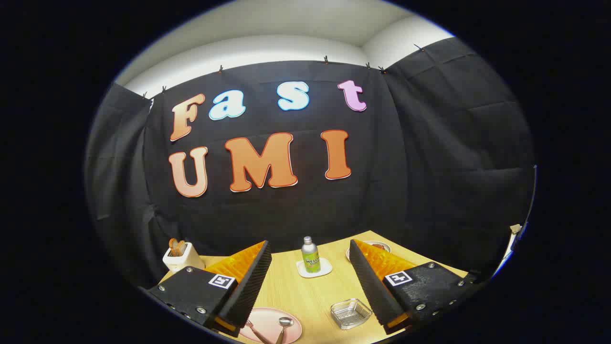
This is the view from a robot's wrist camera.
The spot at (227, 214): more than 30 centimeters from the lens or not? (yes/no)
yes

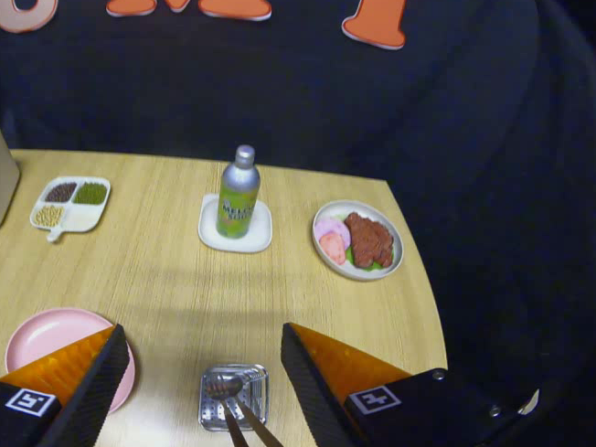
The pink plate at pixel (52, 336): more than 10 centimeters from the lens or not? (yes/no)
yes

